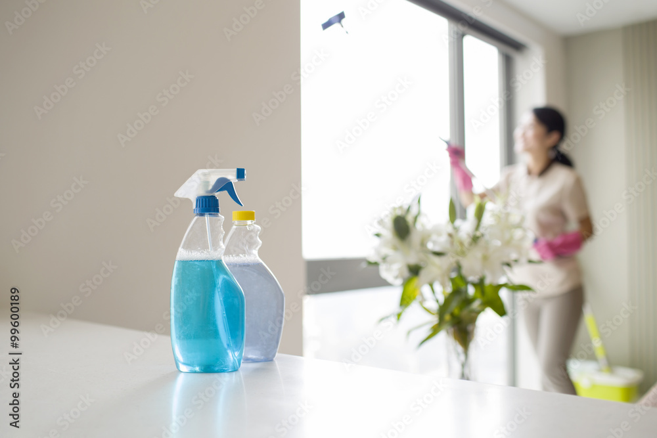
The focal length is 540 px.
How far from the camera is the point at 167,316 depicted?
1309 mm

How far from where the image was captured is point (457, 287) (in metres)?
1.02

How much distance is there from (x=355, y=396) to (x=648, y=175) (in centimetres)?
334

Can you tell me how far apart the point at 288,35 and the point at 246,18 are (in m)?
0.16

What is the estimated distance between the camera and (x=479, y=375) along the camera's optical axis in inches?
117

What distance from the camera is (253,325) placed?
0.70 m

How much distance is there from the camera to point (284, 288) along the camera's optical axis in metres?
1.59

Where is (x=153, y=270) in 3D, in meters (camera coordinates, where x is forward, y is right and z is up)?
(1.26, -0.41, -0.12)

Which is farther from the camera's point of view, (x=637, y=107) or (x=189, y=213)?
(x=637, y=107)

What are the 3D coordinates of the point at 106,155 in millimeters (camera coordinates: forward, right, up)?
(1166, -480, 138)

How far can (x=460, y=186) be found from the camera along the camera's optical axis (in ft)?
7.18

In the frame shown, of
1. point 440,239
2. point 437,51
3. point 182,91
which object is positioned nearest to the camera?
point 440,239

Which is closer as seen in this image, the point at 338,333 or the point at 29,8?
the point at 29,8

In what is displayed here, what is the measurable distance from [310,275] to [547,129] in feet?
4.33

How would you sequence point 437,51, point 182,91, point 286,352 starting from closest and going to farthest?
point 182,91 → point 286,352 → point 437,51

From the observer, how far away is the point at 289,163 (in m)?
1.61

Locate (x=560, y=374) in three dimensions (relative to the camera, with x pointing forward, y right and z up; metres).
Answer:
(2.25, 0.97, -0.65)

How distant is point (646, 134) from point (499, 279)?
2.85m

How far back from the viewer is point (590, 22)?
325 cm

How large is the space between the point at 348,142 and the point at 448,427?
5.55ft

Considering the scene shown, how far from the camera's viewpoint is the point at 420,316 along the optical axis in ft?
8.93

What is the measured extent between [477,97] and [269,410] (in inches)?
106

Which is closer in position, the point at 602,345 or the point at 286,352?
the point at 286,352
